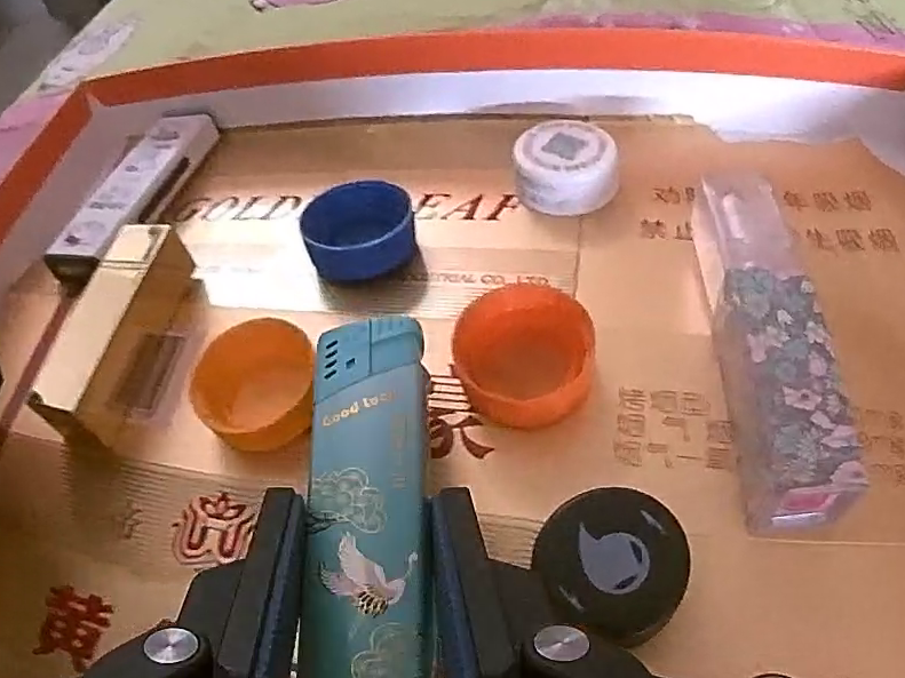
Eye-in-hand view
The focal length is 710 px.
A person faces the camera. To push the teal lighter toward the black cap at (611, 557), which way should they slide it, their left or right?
Left
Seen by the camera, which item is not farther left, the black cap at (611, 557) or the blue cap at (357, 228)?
The black cap
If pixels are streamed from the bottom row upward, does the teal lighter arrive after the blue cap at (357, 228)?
No
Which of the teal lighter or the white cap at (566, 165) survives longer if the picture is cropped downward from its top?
The teal lighter
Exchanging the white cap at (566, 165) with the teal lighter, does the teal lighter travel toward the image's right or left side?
Right
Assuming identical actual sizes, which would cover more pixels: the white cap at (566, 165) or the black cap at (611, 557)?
The black cap
